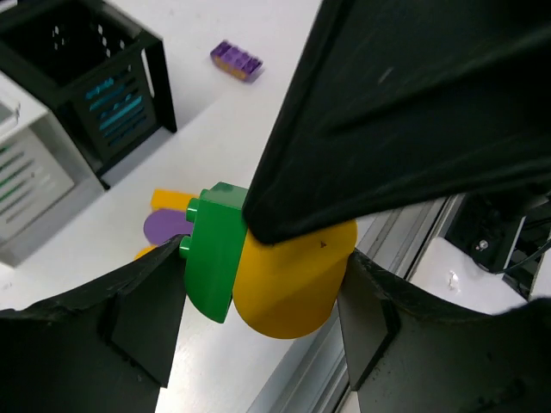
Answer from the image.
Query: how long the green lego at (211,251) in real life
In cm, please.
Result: approximately 4.9 centimetres
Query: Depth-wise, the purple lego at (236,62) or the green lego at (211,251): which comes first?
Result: the green lego
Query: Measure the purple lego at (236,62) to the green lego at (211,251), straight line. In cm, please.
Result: approximately 37.1 centimetres
